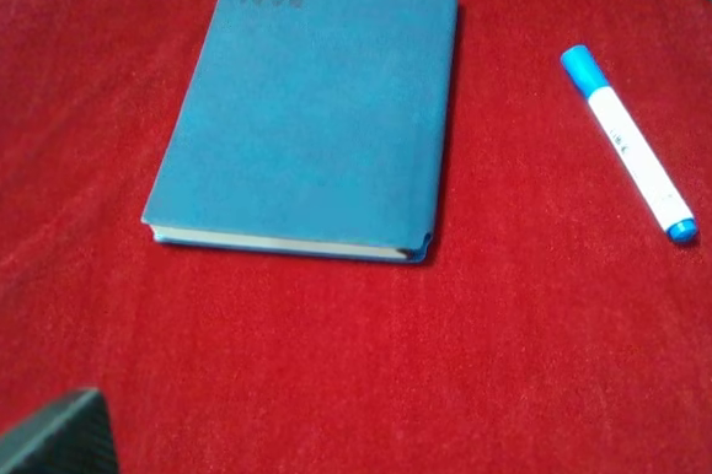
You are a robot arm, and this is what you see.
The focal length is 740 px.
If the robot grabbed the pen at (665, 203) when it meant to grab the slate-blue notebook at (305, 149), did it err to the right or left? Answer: right
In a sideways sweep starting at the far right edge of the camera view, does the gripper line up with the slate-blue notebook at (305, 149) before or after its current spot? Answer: after
